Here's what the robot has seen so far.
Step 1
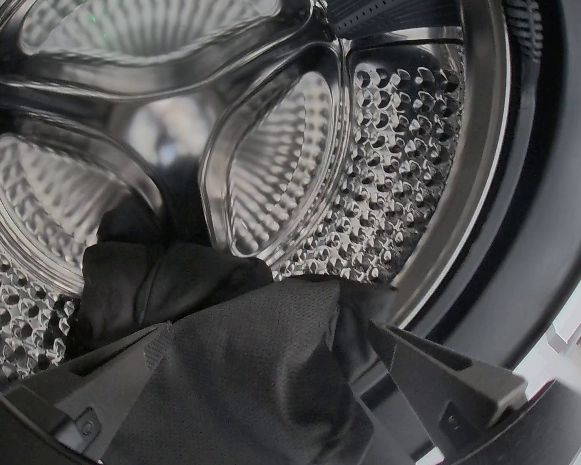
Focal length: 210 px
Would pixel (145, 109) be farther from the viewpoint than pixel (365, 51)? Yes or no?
no
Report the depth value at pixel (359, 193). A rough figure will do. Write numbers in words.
thirty centimetres
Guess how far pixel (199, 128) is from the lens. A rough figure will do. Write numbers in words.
seventeen centimetres
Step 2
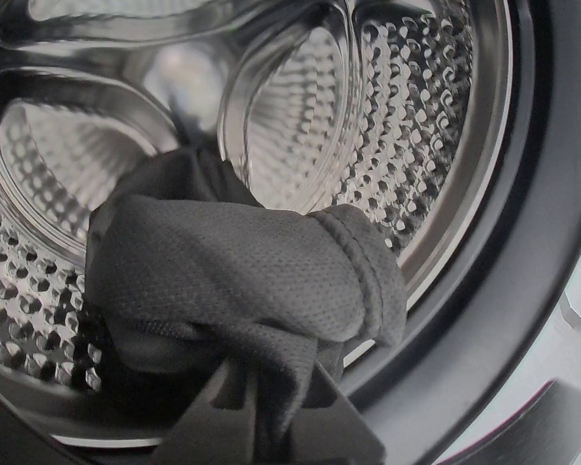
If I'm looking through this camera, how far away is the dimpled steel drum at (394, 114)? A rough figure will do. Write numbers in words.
twenty-four centimetres
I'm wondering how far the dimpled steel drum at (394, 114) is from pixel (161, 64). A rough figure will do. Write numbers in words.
twenty-eight centimetres
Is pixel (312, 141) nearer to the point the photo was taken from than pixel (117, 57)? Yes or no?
no
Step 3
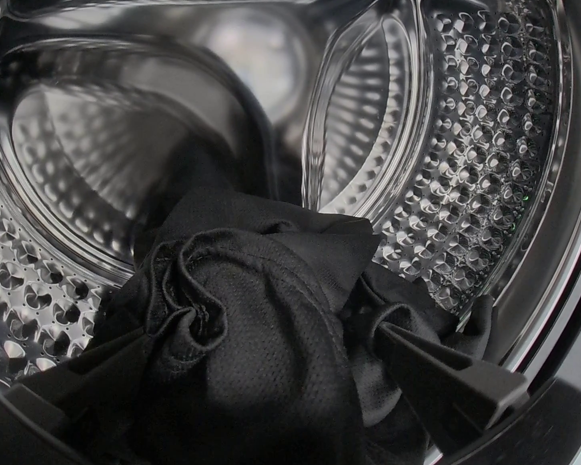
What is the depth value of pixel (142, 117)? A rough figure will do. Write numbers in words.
twelve centimetres
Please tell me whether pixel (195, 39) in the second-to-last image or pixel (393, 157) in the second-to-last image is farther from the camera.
pixel (393, 157) in the second-to-last image
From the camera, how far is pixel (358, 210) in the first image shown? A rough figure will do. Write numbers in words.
thirty centimetres
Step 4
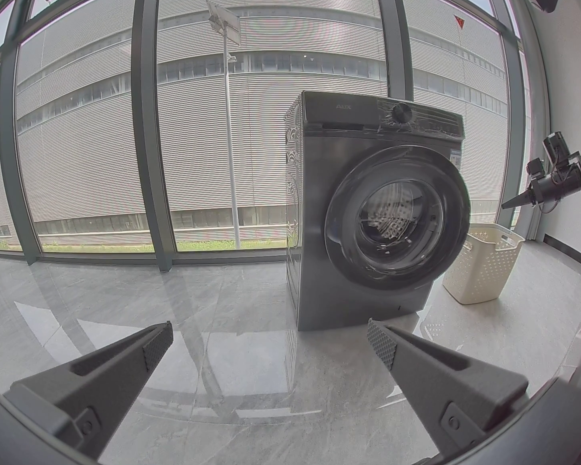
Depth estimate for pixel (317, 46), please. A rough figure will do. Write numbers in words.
ninety-four centimetres
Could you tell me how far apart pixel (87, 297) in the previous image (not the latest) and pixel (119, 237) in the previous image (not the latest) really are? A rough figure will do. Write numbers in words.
seven centimetres
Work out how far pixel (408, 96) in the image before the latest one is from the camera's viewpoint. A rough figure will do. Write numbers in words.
twenty-six centimetres
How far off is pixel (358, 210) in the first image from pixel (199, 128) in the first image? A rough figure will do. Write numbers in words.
twenty-three centimetres
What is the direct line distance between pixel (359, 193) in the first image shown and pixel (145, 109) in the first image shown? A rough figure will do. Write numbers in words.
twenty-eight centimetres
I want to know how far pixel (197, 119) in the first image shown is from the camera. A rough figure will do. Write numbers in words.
sixteen centimetres
